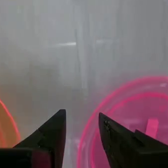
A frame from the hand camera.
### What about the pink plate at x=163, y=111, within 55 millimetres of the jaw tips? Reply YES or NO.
NO

